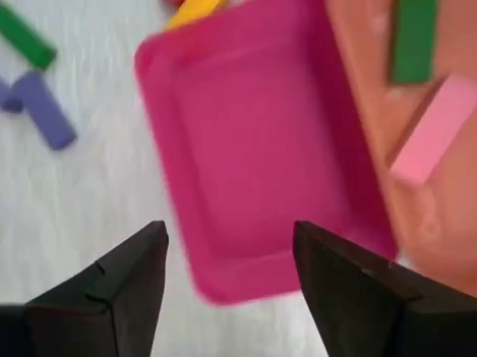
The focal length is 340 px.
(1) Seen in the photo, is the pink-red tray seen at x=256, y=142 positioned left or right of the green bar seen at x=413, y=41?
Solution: left
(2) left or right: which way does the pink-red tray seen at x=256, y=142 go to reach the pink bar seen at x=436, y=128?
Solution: right
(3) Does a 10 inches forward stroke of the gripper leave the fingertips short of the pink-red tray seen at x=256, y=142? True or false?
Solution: false
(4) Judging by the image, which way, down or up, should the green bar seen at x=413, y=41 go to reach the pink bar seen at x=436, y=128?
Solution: down
